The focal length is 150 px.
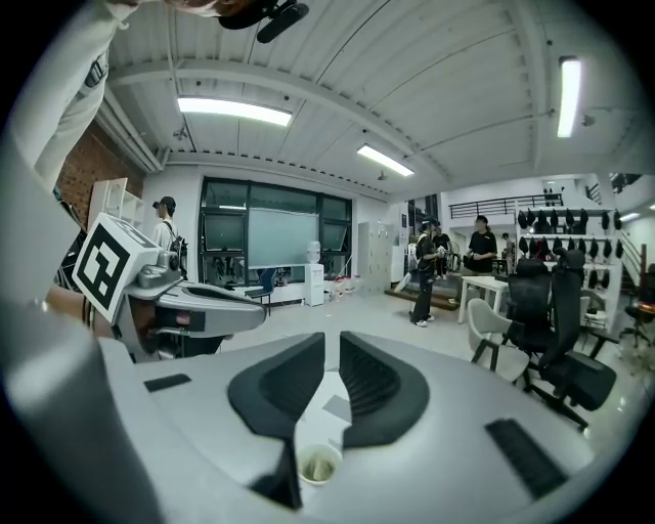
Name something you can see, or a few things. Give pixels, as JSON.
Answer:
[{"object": "cup", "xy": [318, 466]}]

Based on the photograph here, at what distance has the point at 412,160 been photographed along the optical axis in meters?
2.420

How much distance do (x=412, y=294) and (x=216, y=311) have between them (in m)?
3.926

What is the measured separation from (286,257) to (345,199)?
7.522ft

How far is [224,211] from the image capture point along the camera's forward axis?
2.591 metres

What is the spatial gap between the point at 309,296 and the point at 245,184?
269.2 centimetres

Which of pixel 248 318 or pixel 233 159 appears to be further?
pixel 233 159

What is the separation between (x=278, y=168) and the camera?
2.756m

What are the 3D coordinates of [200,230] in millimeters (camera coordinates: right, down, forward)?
(-2543, -518, 2377)

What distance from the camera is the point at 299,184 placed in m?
3.269

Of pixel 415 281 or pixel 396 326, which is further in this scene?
pixel 415 281

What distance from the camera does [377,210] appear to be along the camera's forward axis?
4.296m

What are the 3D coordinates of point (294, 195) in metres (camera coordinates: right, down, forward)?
(-0.917, -1.449, 3.398)

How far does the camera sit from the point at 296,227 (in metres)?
3.443

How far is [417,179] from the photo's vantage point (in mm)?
3219

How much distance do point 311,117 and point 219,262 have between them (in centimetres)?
296.8

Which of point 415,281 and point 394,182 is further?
point 415,281

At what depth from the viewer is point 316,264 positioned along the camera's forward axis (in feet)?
9.903
